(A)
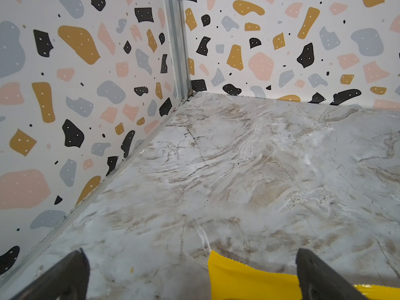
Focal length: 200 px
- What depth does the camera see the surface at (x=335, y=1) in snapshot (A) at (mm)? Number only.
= 360
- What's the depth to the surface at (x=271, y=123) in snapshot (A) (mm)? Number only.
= 376
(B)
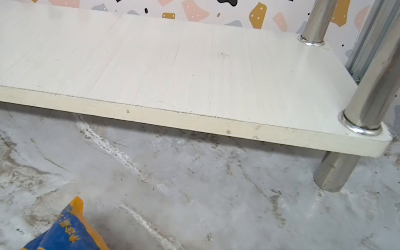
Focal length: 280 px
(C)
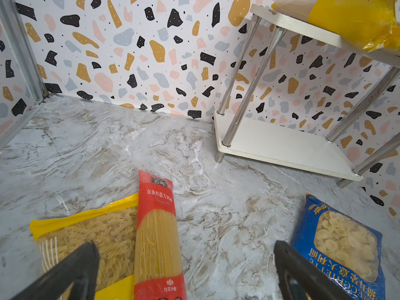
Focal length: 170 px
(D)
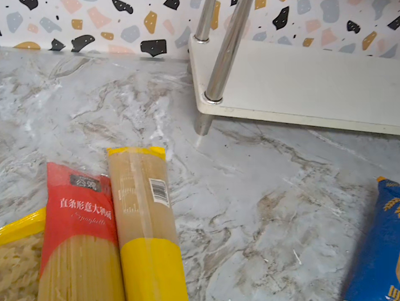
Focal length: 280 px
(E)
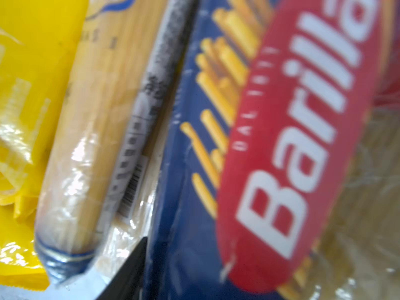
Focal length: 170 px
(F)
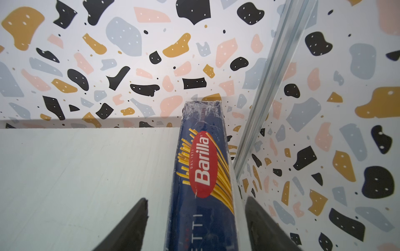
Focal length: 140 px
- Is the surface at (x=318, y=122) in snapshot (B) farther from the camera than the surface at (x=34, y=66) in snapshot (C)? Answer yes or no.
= No
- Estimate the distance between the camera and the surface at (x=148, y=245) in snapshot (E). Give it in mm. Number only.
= 65
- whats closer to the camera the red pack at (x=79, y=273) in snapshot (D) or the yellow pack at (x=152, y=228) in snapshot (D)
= red pack
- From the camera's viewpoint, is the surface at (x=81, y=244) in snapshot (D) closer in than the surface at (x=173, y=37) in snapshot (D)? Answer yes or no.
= Yes
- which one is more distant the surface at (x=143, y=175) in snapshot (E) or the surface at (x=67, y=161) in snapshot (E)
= surface at (x=143, y=175) in snapshot (E)
